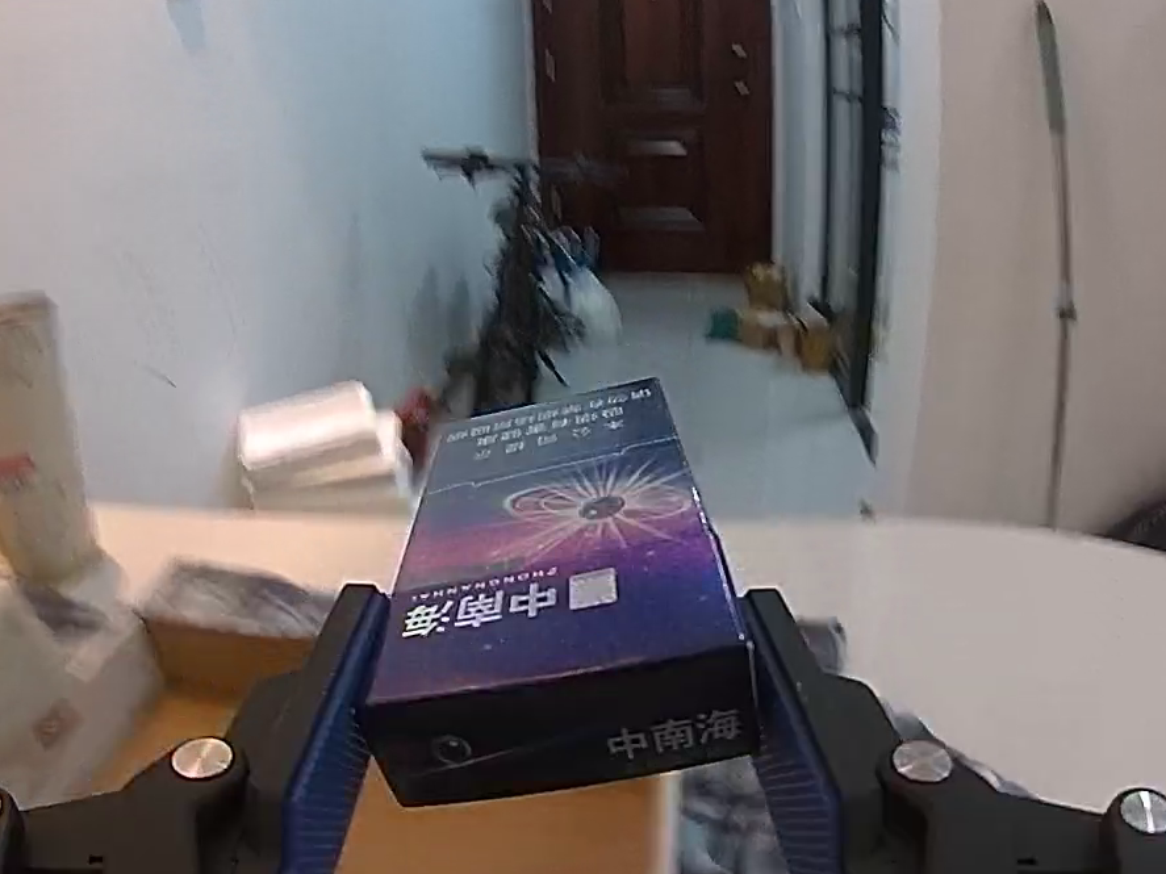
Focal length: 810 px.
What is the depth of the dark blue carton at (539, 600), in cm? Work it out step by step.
Real size ≈ 4.5 cm
Endpoints: (385, 633), (723, 561)
Apparent size = sqrt((723 - 385)^2 + (633 - 561)^2) = 346 px
Depth = focal length * real size / apparent size = 810 * 4.5 / 346 = 10.5 cm
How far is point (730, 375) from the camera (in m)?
2.827
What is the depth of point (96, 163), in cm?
99.9
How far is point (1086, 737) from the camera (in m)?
0.275
